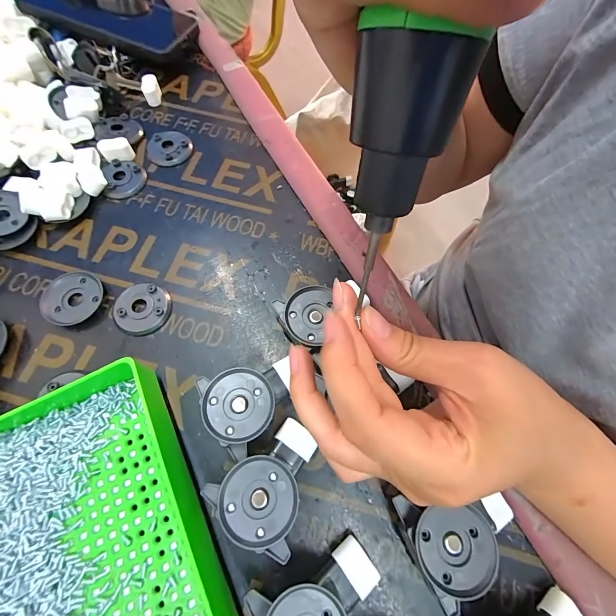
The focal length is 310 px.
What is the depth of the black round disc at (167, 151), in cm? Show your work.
Edges: (146, 149), (193, 149)
True size: about 4.4 cm
Size in pixels = 193 - 146 = 47 px
Depth = focal length * true size / size in pixels = 310 * 4.4 / 47 = 29.0 cm
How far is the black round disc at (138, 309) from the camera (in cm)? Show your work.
Edges: (112, 309), (171, 309)
True size: about 4.4 cm
Size in pixels = 171 - 112 = 59 px
Depth = focal length * true size / size in pixels = 310 * 4.4 / 59 = 23.1 cm
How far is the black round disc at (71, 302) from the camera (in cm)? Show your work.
Edges: (39, 299), (103, 299)
True size: about 4.8 cm
Size in pixels = 103 - 39 = 64 px
Depth = focal length * true size / size in pixels = 310 * 4.8 / 64 = 23.2 cm
